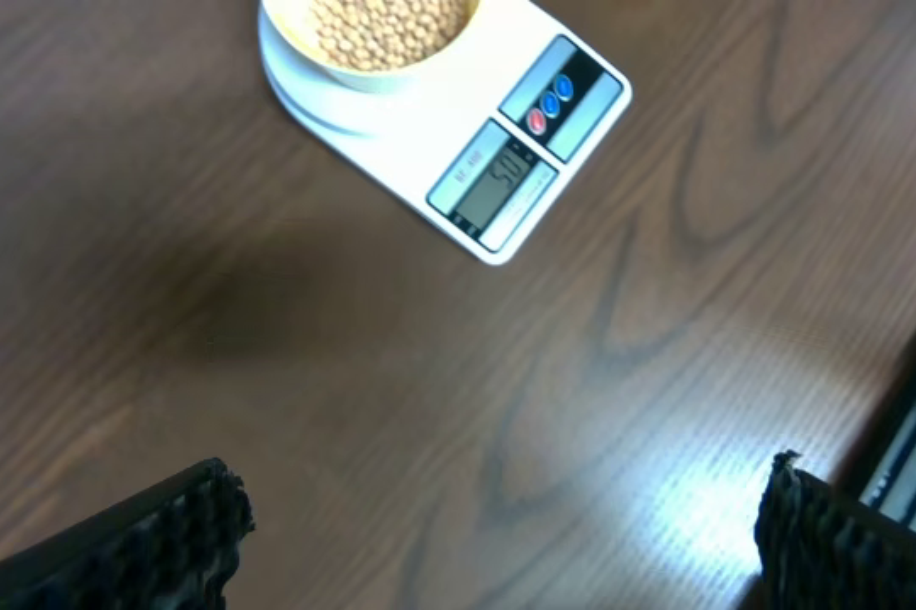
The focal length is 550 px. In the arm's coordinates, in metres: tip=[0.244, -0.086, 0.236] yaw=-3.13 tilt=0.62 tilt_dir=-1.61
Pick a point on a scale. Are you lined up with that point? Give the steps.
Scale: at (502, 170)
Going straight down, the gripper lands at: (492, 425)
Gap right in the image ≈ 0.005 m
Gap up in the image ≈ 0.156 m
Image right, in the arm's axes = (cos(yaw), sin(yaw)) = (cos(-3.13), sin(-3.13)) = (-1.000, -0.012)
Image up, in the arm's axes = (-sin(yaw), cos(yaw)) = (0.012, -1.000)
Move = gap right × image right + gap up × image up = 0.005 × (-1.000, -0.012) + 0.156 × (0.012, -1.000) = (-0.003, -0.156) m
Goal = tip + move = (0.244, -0.086) + (-0.003, -0.156) = (0.241, -0.242) m
Length of the move = √((-0.003)² + (-0.156)²) = 0.156 m
Lined up (within 0.02 m)? 0.156 ≥ 0.02, so no
